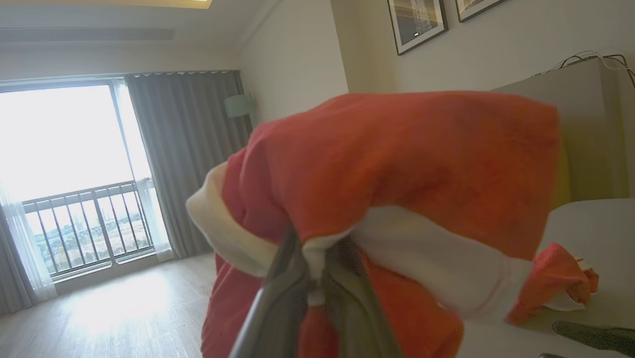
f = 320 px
Of the two, point column 48, row 247 and point column 409, row 78, which one is farther back?
A: point column 409, row 78 B: point column 48, row 247
B
whether point column 413, row 42 is farther from the viewer than point column 186, row 90
A: No B: Yes
A
Give me the range from the camera to point column 157, row 167.
A: 1.5 m B: 3.3 m
B
What's the distance from my viewpoint to point column 382, row 5?
A: 2.2 m B: 7.2 m C: 4.0 m D: 13.2 m
A
Estimate the camera's range to point column 431, row 66.
A: 0.7 m B: 1.0 m C: 2.0 m D: 1.4 m
C
